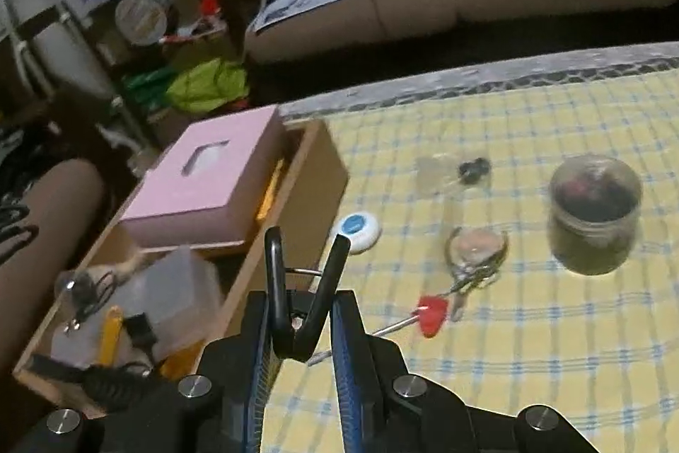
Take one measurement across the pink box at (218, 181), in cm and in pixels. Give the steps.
Actual size ≈ 14.0 cm
Edges: (130, 198), (271, 172)
Size in the image = sqrt((271 - 130)^2 + (198 - 172)^2) = 143 px
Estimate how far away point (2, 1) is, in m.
0.933
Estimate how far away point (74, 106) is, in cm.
94.5
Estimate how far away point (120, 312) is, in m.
0.315
